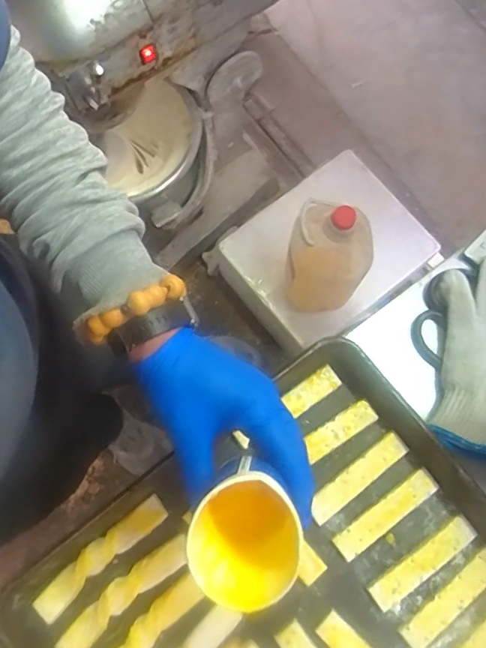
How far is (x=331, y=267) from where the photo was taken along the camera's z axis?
2.948ft

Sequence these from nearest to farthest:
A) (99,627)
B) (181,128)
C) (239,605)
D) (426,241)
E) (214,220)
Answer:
(239,605) < (99,627) < (181,128) < (426,241) < (214,220)

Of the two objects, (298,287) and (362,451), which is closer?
(362,451)

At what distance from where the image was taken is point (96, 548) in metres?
0.466

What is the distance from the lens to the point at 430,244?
1.139m

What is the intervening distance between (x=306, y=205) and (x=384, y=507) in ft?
1.814

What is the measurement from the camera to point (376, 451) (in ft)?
1.638

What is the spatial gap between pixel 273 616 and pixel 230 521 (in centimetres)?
18.0

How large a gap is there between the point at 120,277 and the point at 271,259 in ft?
2.639

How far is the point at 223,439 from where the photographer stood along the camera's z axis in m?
0.338

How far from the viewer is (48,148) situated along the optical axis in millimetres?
330

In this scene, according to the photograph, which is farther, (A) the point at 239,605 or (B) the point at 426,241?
(B) the point at 426,241

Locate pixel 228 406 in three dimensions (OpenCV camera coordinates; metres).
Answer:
(-0.010, 0.055, 0.343)

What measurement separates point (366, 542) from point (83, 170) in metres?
0.399

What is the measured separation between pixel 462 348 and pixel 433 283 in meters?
0.086

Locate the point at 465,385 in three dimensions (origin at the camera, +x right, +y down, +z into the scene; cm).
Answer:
(21.4, 5.9, 49.4)

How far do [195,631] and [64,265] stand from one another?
0.343 m

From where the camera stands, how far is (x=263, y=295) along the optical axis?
45.68 inches

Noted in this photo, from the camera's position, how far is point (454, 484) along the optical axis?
0.484 meters

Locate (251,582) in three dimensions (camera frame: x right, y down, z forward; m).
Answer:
(0.005, 0.157, 0.313)

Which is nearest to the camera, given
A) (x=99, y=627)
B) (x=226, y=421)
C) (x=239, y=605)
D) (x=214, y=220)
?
(x=239, y=605)

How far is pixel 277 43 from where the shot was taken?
212.1 cm

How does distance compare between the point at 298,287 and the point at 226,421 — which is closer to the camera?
the point at 226,421
